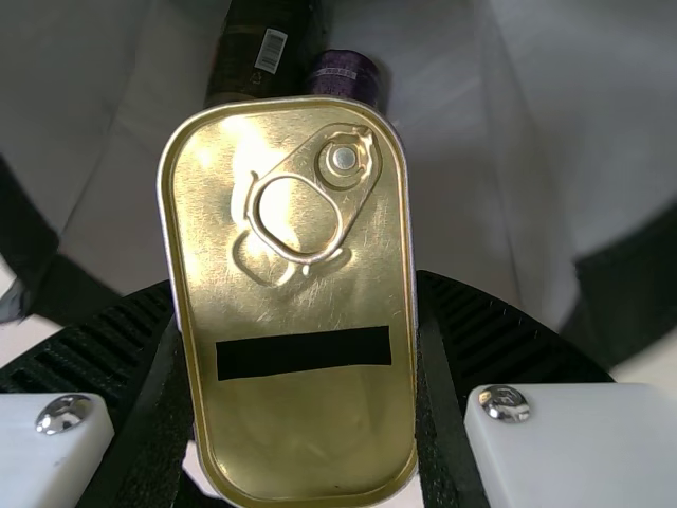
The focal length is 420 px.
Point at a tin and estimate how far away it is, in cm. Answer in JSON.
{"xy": [302, 412], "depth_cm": 9.6}
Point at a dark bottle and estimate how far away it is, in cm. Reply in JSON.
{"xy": [258, 52], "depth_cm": 28.2}
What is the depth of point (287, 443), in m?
0.10
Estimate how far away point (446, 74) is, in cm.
33.6
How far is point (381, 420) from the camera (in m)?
0.10
